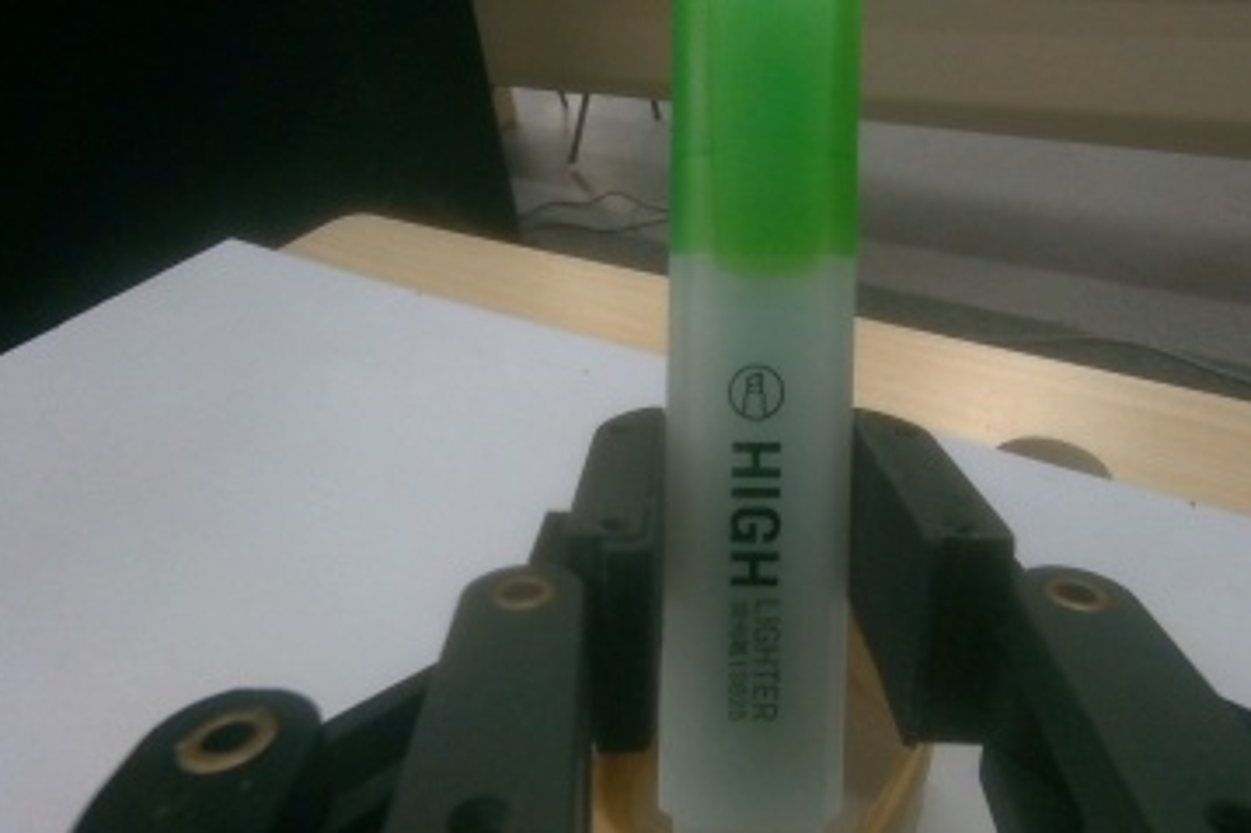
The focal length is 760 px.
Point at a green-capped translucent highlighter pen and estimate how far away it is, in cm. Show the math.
Position in the image: (764, 99)
Edges: (670, 416), (848, 419)
Span in pixels = √((848 - 670)² + (419 - 416)²) = 178 px
Actual span ≈ 2.1 cm
Distance = focal length · actual span / span in pixels = 760 · 2.1 / 178 = 9.0 cm
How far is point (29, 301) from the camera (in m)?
0.831
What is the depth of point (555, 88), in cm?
181.6
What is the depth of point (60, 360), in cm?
42.8
